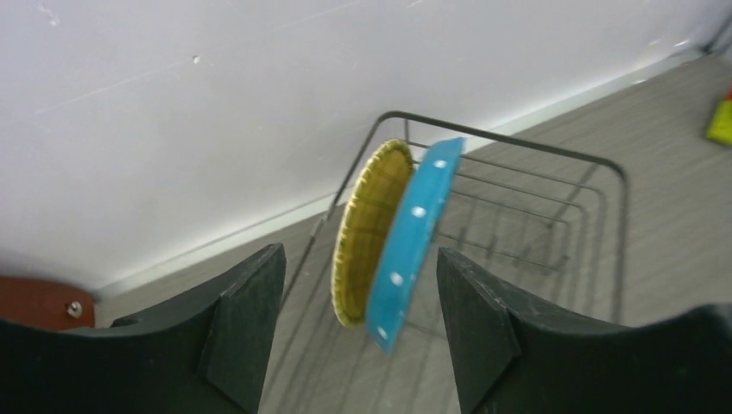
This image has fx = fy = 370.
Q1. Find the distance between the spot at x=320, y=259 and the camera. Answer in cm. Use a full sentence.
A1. Looking through the camera, the spot at x=320, y=259 is about 44.9 centimeters away.

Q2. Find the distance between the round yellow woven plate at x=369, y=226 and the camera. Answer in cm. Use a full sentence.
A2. Looking through the camera, the round yellow woven plate at x=369, y=226 is about 29.2 centimeters away.

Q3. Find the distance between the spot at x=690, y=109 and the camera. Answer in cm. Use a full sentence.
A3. Looking through the camera, the spot at x=690, y=109 is about 51.1 centimeters away.

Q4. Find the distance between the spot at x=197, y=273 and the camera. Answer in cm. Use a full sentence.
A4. Looking through the camera, the spot at x=197, y=273 is about 45.7 centimeters away.

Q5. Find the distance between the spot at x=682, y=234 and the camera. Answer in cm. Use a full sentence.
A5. Looking through the camera, the spot at x=682, y=234 is about 42.3 centimeters away.

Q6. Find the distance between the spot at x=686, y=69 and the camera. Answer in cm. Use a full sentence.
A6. Looking through the camera, the spot at x=686, y=69 is about 54.8 centimeters away.

